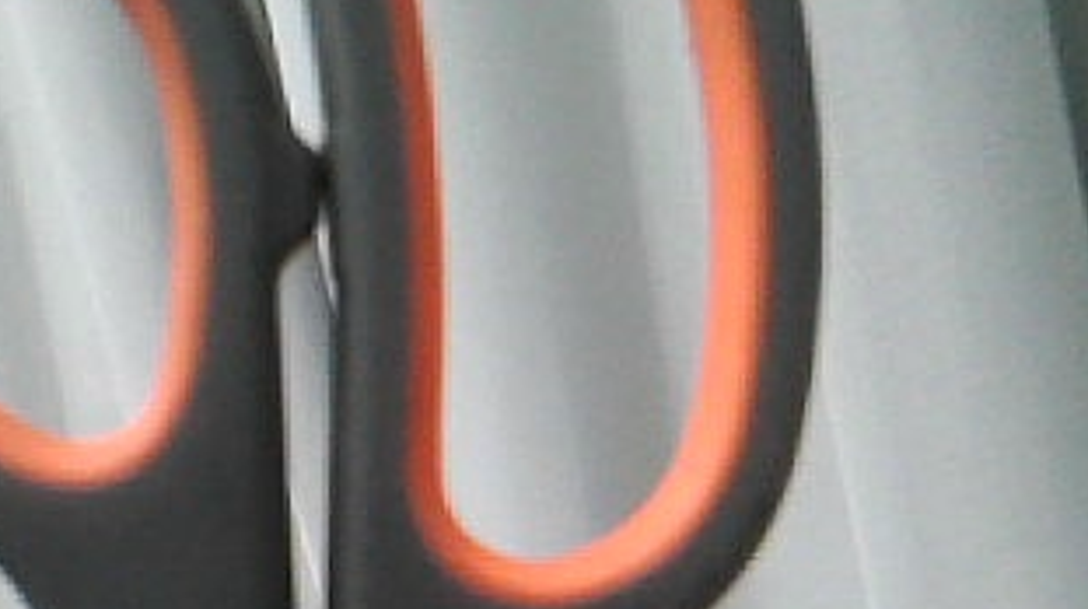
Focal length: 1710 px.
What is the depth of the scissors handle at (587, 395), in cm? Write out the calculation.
Actual size: about 3.3 cm
Edge pixels: (337, 405), (805, 387)
Size in pixels = sqrt((805 - 337)^2 + (405 - 387)^2) = 468 px
Distance = focal length * actual size / size in pixels = 1710 * 3.3 / 468 = 12.1 cm
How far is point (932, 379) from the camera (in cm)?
41.0
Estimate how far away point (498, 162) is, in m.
0.522
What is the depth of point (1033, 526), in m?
0.408
